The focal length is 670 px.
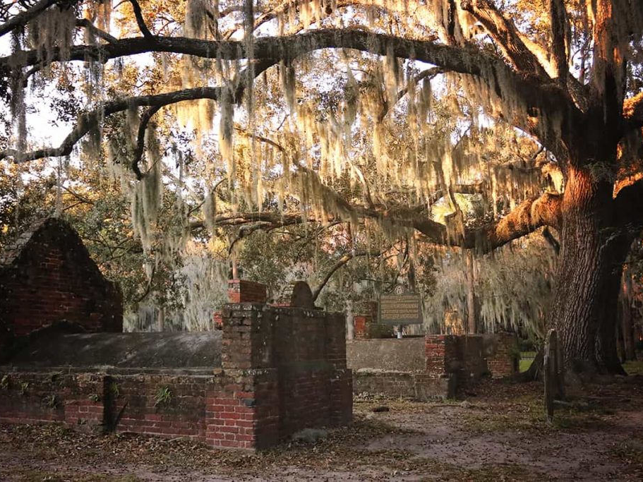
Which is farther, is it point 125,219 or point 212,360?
point 125,219

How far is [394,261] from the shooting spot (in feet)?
83.6

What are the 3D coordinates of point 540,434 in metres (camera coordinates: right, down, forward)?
(2.98, 2.64, 9.06)

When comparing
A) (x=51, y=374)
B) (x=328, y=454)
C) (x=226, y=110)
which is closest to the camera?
(x=328, y=454)

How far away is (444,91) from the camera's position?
50.0ft

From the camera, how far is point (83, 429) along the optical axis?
8774 millimetres

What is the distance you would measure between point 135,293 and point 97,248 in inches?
68.7

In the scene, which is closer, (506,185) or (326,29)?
(326,29)

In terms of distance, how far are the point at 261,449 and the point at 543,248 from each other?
18492mm

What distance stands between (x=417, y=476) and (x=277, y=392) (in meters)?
2.28

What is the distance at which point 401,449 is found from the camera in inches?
317

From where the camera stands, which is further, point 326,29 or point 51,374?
point 326,29

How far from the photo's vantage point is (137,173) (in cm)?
1168

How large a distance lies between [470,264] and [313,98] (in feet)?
30.0

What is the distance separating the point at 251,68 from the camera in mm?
10675

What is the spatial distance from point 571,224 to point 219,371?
8919 mm

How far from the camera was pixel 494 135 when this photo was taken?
683 inches

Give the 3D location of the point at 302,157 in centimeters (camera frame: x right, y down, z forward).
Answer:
(-48, -214, 1692)

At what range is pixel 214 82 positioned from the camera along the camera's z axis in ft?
41.0

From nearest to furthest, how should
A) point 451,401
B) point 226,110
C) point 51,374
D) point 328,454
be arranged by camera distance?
1. point 328,454
2. point 51,374
3. point 226,110
4. point 451,401

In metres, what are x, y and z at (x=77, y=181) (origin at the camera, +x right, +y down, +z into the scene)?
(-7.37, -1.82, 20.16)

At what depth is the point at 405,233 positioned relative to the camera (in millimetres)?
16167

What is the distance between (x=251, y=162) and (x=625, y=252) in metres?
8.70
